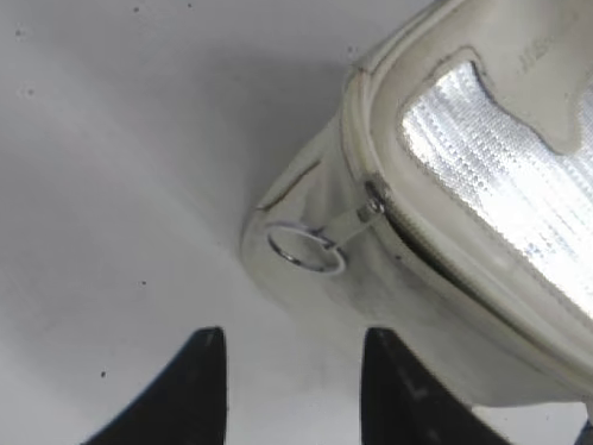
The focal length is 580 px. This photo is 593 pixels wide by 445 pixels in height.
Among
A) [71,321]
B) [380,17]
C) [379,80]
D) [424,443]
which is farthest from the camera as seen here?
[380,17]

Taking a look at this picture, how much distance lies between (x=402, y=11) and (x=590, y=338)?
249mm

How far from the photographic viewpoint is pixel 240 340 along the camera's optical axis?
10.97 inches

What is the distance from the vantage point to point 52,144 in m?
0.272

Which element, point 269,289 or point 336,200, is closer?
point 336,200

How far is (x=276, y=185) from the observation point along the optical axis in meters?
0.295

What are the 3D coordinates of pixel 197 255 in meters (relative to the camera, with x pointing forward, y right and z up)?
(0.282, -0.048, -0.016)

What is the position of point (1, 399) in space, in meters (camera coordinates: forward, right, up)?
(0.240, -0.121, -0.072)

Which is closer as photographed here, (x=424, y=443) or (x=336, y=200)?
(x=424, y=443)

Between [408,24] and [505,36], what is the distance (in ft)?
0.117

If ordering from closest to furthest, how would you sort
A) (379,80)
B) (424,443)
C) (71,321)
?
(424,443) → (379,80) → (71,321)

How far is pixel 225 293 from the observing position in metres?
0.282

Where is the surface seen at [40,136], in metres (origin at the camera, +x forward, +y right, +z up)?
(0.271, -0.119, 0.040)

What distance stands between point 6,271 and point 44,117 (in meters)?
0.074

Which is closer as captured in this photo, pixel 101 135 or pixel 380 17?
pixel 101 135

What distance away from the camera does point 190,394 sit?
90 millimetres

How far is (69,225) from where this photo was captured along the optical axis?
0.870 ft

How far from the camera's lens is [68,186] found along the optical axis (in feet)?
0.883

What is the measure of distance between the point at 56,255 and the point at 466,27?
193mm

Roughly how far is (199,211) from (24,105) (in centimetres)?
9.5

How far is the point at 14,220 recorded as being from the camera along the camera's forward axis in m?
0.258

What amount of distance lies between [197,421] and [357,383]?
21.5 cm

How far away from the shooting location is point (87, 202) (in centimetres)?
27.0
